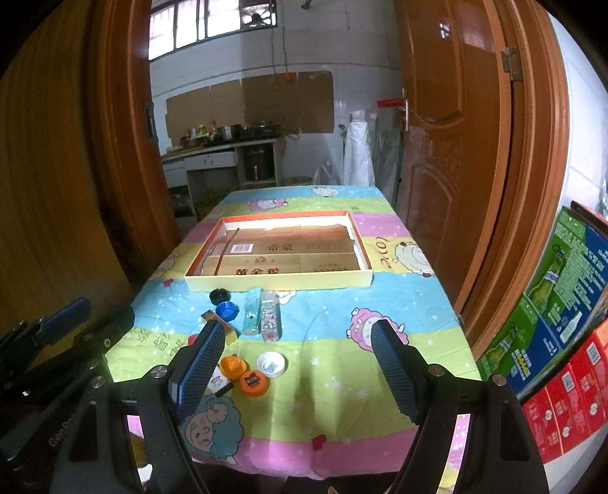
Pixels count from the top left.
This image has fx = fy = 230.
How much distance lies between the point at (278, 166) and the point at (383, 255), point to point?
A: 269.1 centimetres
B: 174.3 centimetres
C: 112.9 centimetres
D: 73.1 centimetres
B
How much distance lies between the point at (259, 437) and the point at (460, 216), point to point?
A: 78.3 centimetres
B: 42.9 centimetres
A
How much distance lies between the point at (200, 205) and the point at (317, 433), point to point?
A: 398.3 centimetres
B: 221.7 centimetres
B
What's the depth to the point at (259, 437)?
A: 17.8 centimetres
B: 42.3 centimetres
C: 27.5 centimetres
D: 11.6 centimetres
A
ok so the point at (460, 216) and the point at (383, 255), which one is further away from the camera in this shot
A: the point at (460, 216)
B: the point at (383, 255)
A
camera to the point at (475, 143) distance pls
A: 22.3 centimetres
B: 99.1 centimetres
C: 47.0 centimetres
C
